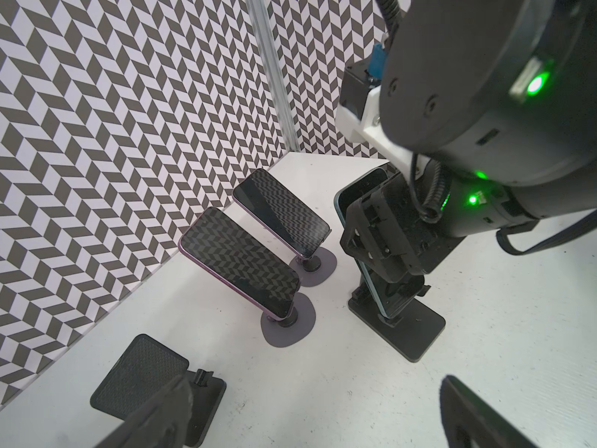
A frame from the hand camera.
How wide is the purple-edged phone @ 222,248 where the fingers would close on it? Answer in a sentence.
The real-world width of the purple-edged phone @ 222,248 is close to 6.6 cm.

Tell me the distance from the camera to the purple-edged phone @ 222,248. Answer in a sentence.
The distance between the lens and the purple-edged phone @ 222,248 is 28.9 cm.

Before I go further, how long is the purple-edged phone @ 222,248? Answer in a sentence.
The longest measurement of the purple-edged phone @ 222,248 is around 14.5 cm.

